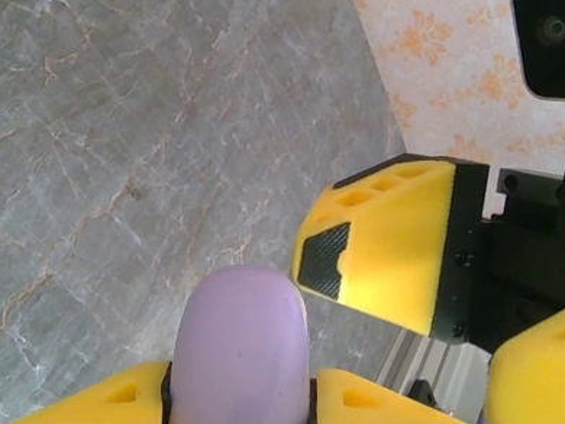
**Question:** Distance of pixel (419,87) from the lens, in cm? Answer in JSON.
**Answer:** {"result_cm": 62.8}

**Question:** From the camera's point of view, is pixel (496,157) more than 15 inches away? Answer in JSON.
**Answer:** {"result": true}

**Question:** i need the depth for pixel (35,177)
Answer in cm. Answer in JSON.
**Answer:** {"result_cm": 24.0}

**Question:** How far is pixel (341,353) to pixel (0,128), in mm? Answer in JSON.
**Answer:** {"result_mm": 291}

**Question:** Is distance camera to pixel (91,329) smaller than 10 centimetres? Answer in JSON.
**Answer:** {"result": false}

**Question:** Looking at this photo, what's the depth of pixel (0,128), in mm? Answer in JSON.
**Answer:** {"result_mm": 229}

